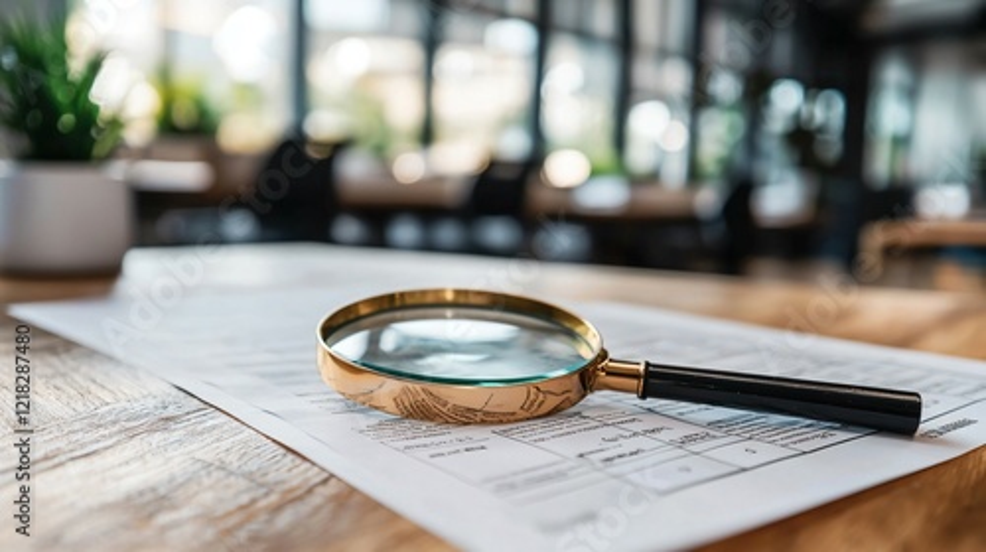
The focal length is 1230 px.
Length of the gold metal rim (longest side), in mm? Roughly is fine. I'd guess 79 mm.
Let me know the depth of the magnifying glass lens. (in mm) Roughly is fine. It's 389 mm away.
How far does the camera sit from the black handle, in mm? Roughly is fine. The black handle sits about 347 mm away.
